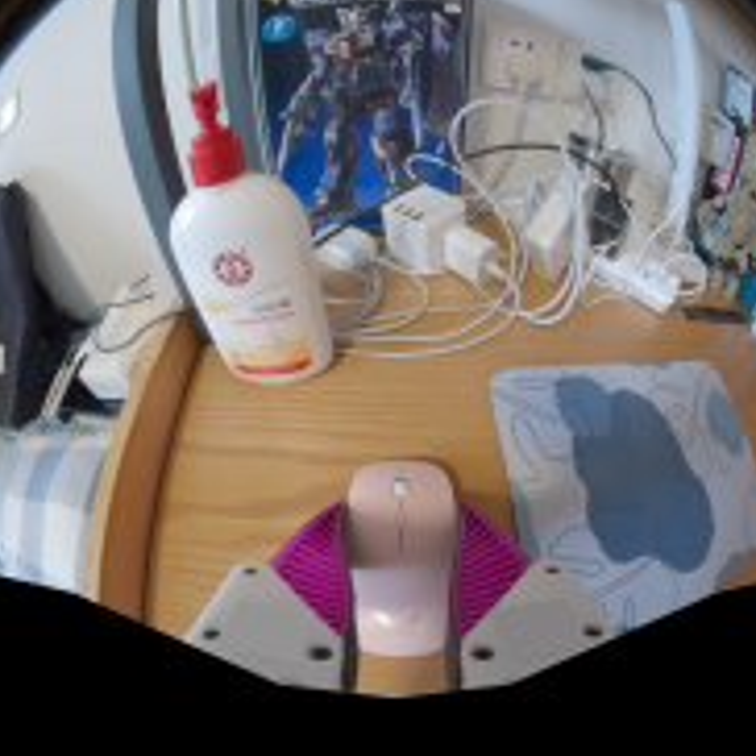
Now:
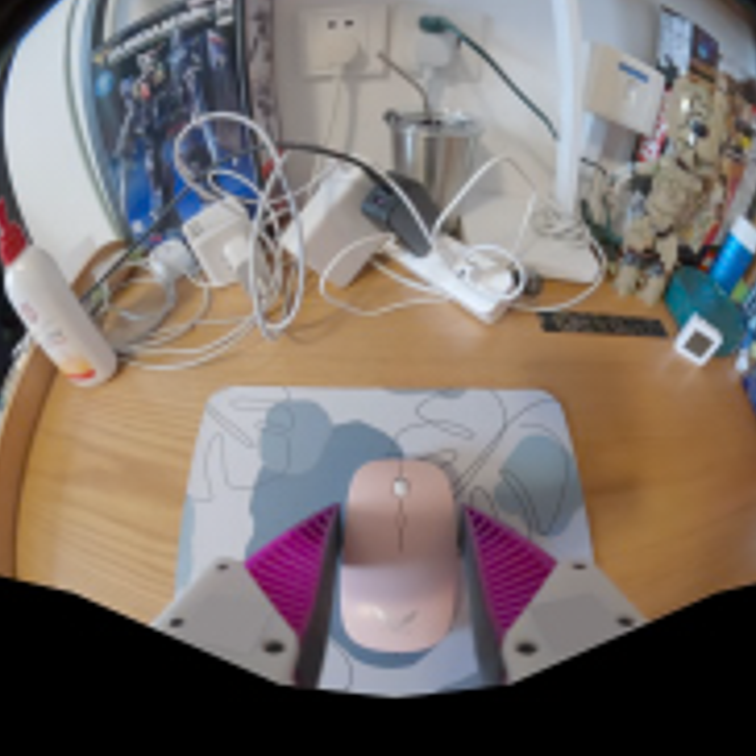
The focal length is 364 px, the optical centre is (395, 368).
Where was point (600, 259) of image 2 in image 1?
[703, 266]
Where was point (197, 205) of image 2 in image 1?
[385, 190]
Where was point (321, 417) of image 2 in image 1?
[597, 388]
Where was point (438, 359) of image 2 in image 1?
[646, 340]
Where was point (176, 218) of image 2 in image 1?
[351, 201]
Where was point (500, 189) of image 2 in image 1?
hidden
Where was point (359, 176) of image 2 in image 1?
[587, 188]
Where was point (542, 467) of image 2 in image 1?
[722, 411]
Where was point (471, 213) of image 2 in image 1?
hidden
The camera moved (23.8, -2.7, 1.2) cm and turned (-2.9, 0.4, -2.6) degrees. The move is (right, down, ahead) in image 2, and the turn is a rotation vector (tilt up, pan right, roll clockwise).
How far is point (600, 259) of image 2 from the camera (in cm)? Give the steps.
Match in image 1: (703, 266)
Lens distortion: too large to triangulate
Estimated depth: about 38.9 cm
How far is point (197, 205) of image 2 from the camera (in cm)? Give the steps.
Match in image 1: (385, 190)
Lens distortion: too large to triangulate
Estimated depth: about 36.8 cm
